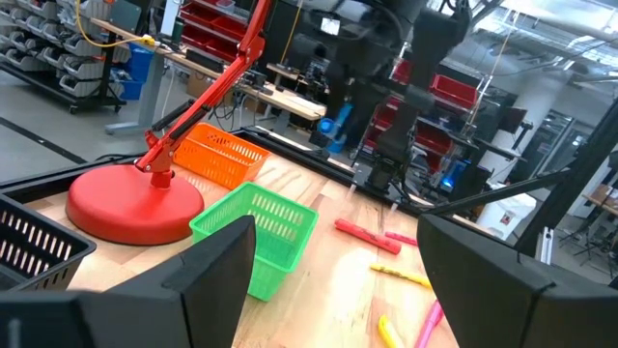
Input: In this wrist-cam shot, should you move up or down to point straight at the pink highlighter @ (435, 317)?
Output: Down
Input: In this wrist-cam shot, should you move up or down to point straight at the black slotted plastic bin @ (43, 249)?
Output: Down
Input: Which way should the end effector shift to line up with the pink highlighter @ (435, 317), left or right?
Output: Right
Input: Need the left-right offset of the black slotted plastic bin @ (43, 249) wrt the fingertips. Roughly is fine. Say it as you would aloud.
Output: Left twenty-three centimetres
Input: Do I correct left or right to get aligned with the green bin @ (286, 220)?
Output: Left
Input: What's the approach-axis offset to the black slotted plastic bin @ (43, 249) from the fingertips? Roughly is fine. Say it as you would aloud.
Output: Twelve centimetres
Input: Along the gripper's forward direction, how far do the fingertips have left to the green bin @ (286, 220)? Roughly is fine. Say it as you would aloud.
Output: Thirty centimetres
